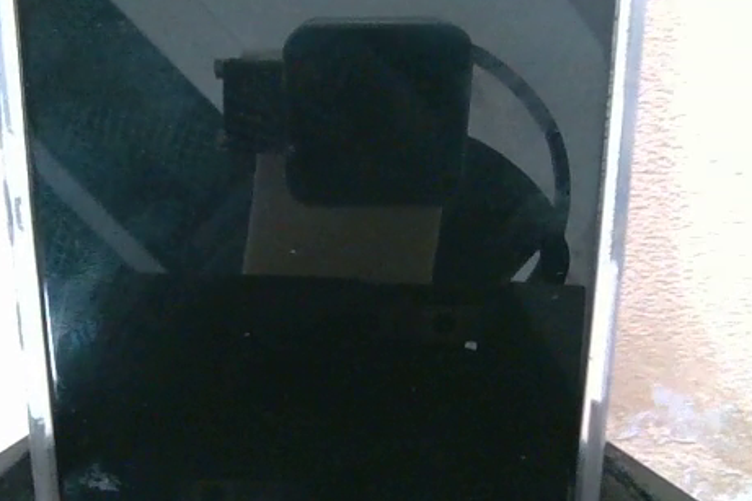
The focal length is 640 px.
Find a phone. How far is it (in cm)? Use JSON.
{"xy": [317, 108], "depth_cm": 7.3}
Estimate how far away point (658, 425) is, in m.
0.094
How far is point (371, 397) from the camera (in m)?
0.079
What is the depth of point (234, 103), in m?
0.074
